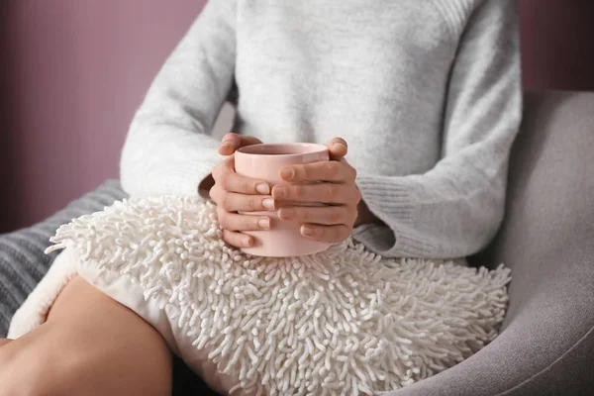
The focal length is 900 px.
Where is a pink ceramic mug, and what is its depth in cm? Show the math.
Pixel: (269, 172)
Edge pixels: (274, 144), (283, 256)
Size in pixels = √((283 - 274)² + (256 - 144)²) = 112 px
Real size ≈ 9.8 cm
Distance = focal length × real size / size in pixels = 900 × 9.8 / 112 = 78.8 cm
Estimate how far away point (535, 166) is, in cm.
101.6
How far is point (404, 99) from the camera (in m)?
1.03
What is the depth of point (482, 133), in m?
1.02
